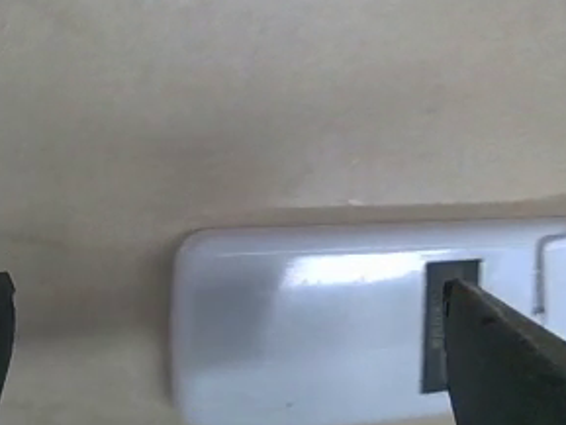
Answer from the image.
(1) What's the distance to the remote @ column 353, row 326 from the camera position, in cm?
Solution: I'd say 20.1 cm.
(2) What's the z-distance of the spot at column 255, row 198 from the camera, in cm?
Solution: About 20.6 cm from the camera.
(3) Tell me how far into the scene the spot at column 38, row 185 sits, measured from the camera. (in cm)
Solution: Roughly 18.9 cm.
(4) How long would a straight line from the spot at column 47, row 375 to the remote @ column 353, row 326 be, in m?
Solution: Best guess: 0.080 m.
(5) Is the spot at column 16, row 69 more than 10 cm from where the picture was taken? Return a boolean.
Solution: true
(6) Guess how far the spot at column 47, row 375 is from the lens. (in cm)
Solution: Looks like 19.9 cm.
